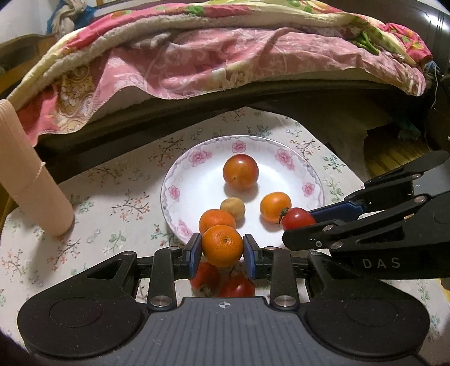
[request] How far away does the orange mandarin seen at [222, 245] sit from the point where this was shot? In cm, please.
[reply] Around 14.0 cm
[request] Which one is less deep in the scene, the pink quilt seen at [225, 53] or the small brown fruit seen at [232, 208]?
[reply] The small brown fruit
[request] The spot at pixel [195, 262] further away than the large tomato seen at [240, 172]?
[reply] No
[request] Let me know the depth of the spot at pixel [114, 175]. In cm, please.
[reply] Around 28.5 cm
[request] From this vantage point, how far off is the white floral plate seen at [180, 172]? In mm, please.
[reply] Around 253 mm
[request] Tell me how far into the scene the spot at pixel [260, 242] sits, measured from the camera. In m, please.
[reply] Around 0.211 m
